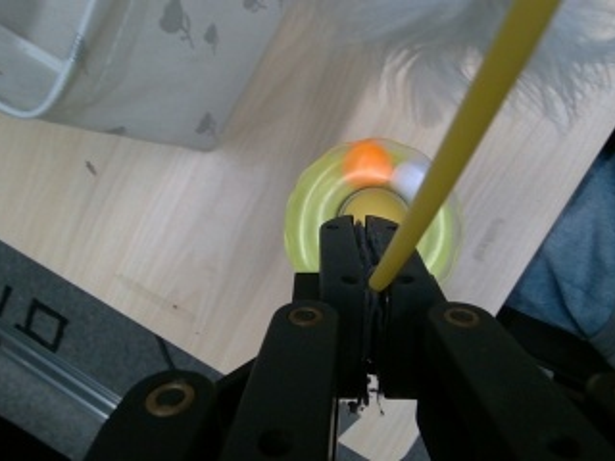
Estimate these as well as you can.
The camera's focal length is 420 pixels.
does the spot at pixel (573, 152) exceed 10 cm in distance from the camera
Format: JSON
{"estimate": true}
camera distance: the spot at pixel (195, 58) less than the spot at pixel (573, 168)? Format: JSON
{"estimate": true}
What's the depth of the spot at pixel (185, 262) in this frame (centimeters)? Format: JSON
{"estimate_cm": 39.0}
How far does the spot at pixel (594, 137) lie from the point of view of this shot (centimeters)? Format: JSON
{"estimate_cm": 31.4}
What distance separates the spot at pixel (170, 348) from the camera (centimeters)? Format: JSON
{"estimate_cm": 110.8}
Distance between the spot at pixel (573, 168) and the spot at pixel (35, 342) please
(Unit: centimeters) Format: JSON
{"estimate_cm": 134.8}
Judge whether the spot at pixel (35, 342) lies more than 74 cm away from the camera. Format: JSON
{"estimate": true}
